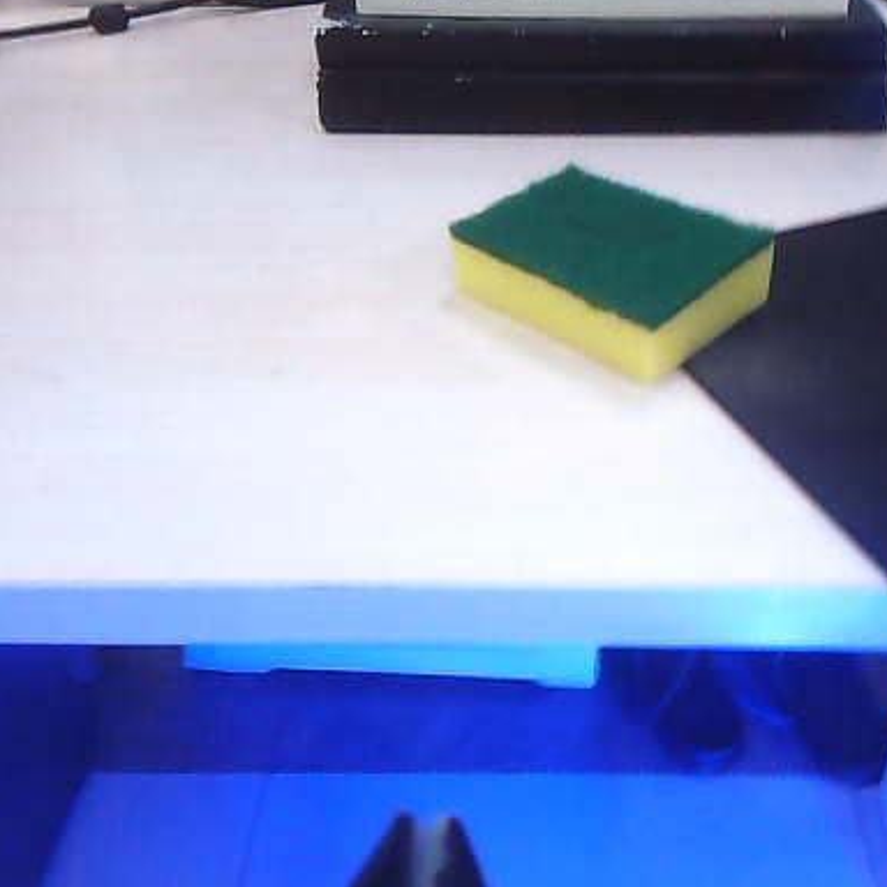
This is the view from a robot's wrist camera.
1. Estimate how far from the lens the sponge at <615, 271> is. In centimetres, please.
It's roughly 36.8 centimetres from the lens.
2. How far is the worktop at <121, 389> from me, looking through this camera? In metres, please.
Maybe 0.363 metres.
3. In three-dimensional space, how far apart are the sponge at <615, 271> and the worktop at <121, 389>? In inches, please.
I'd say 6.9 inches.
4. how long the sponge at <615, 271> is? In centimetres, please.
Looks like 11.2 centimetres.
